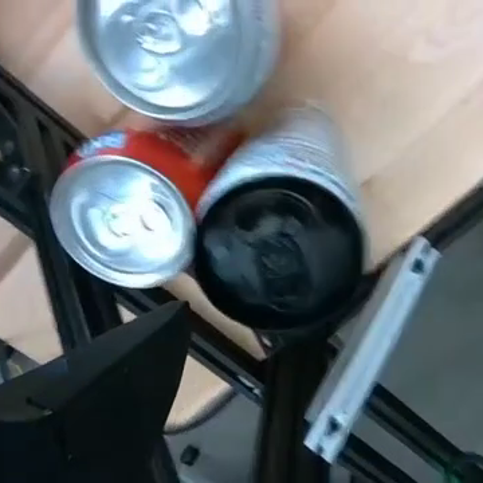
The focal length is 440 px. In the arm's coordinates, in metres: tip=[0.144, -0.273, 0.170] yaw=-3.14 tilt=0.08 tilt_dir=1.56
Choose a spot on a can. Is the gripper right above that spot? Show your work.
Can: at (282, 256)
Going straight down, the gripper lands at: (340, 271)
Error right in the image ≈ -0.018 m
Error up in the image ≈ 0.005 m
Image right, in the arm's axes = (cos(yaw), sin(yaw)) = (cos(-3.14), sin(-3.14)) = (-1.000, -0.002)
Image up, in the arm's axes = (-sin(yaw), cos(yaw)) = (0.002, -1.000)
Move = error right × image right + error up × image up = -0.018 × (-1.000, -0.002) + 0.005 × (0.002, -1.000) = (0.018, -0.005) m
Target = tip + move = (0.144, -0.273) + (0.018, -0.005) = (0.162, -0.278) m
Length of the move = √(0.018² + (-0.005)²) = 0.019 m
Lined up (within 0.02 m)? 0.019 < 0.02, so yes
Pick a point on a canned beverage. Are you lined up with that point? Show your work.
Canned beverage: at (133, 181)
Going straight down, the gripper lands at: (340, 271)
Error right in the image ≈ -0.074 m
Error up in the image ≈ 0.018 m
Image right, in the arm's axes = (cos(yaw), sin(yaw)) = (cos(-3.14), sin(-3.14)) = (-1.000, -0.002)
Image up, in the arm's axes = (-sin(yaw), cos(yaw)) = (0.002, -1.000)
Move = error right × image right + error up × image up = -0.074 × (-1.000, -0.002) + 0.018 × (0.002, -1.000) = (0.074, -0.018) m
Target = tip + move = (0.144, -0.273) + (0.074, -0.018) = (0.218, -0.291) m
Length of the move = √(0.074² + (-0.018)²) = 0.076 m
Lined up (within 0.02 m)? 0.076 ≥ 0.02, so no
